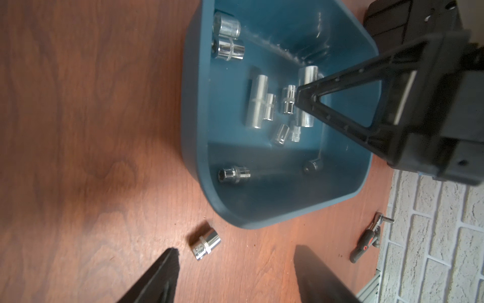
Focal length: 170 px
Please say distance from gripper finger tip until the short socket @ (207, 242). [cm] 7
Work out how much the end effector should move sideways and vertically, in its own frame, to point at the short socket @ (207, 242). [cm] left: 3 / down: 5
